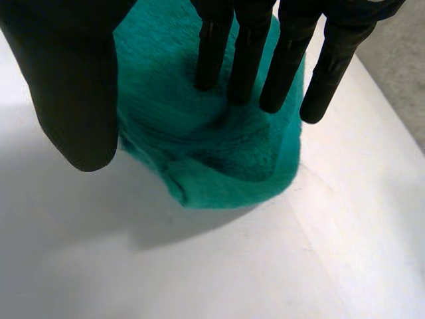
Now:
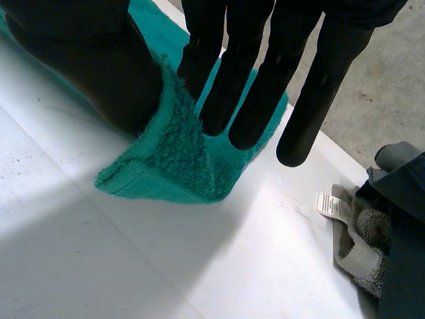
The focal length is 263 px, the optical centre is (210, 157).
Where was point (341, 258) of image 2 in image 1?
out of view
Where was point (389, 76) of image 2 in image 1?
out of view
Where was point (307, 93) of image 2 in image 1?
moved
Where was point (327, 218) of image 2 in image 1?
out of view
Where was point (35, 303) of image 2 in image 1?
[289, 299]
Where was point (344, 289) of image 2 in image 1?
out of view
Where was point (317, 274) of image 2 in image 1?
out of view
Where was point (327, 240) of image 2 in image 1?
out of view
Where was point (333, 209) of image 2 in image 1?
out of view
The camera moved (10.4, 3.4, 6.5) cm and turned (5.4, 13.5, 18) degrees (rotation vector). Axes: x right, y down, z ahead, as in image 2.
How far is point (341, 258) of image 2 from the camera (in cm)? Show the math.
In image 1: out of view, so can't triangulate
Depth: about 22.2 cm
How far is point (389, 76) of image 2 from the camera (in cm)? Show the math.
In image 1: out of view, so can't triangulate
Depth: about 51.1 cm
